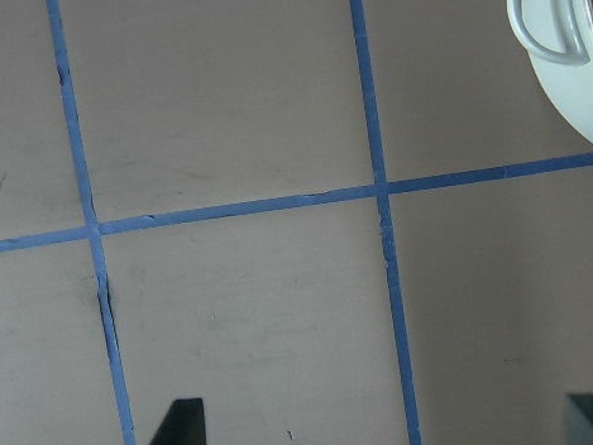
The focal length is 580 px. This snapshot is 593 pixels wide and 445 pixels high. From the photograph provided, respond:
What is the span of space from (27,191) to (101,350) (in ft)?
0.479

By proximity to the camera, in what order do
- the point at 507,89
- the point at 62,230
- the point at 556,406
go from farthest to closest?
the point at 62,230 > the point at 556,406 > the point at 507,89

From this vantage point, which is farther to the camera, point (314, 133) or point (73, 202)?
point (73, 202)

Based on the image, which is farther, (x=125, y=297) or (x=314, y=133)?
(x=125, y=297)

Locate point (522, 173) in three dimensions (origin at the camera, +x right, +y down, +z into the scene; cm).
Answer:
(17.6, -3.8, 44.5)

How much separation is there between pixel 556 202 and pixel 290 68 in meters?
0.234

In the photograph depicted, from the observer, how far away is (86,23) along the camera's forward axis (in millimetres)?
471

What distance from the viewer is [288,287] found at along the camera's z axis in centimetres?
48.0

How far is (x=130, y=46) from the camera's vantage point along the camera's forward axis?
0.469 metres

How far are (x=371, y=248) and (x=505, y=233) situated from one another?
0.349 feet

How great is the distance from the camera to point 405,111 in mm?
450

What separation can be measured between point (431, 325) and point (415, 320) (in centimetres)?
1.4

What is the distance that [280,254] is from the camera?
47.7 centimetres

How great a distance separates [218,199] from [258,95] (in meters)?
0.089

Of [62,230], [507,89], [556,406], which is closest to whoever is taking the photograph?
[507,89]

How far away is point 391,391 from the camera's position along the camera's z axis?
1.579ft

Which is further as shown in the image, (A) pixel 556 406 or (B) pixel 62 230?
(B) pixel 62 230

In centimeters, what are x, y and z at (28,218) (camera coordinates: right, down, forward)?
(-22.1, -0.4, 49.9)

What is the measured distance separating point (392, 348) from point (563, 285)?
14.5 centimetres

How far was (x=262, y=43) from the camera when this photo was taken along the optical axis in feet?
1.497

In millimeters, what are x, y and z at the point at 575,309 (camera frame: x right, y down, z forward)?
(222, 69, 454)

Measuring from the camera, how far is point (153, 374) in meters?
0.505

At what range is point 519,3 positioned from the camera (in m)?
0.318
